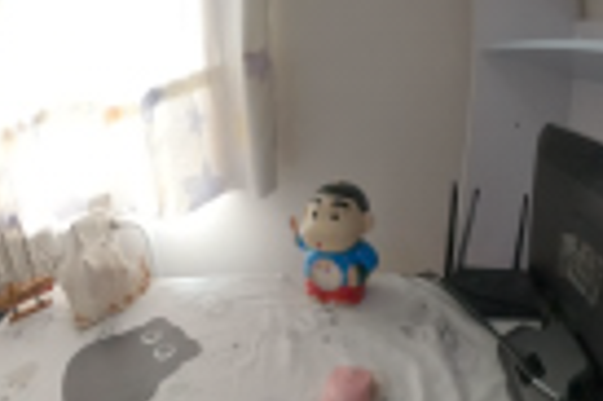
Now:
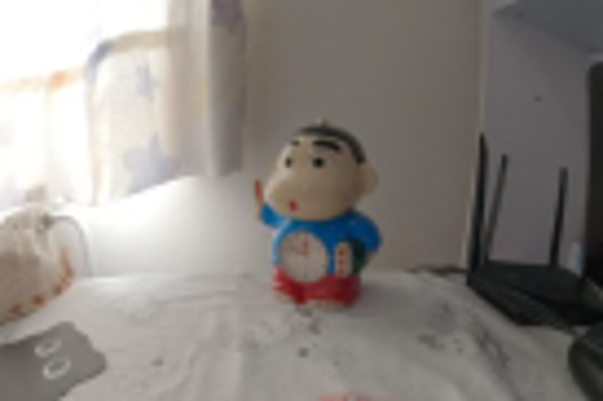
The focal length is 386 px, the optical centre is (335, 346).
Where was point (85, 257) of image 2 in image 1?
[152, 257]
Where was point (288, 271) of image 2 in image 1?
[315, 281]
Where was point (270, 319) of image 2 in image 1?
[305, 315]
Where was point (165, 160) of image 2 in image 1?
[214, 180]
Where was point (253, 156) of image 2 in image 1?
[285, 175]
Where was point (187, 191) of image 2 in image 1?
[234, 203]
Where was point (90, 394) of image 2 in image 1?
[194, 368]
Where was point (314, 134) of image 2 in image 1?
[332, 194]
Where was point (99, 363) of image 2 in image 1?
[194, 347]
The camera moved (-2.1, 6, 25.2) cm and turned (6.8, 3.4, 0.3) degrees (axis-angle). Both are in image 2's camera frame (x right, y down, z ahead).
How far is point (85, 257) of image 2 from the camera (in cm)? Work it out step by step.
In image 1: (152, 257)
Lens distortion: too large to triangulate
Depth by eye ≈ 73.1 cm
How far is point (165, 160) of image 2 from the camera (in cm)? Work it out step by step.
In image 1: (214, 180)
Lens distortion: too large to triangulate
Depth by eye ≈ 64.4 cm
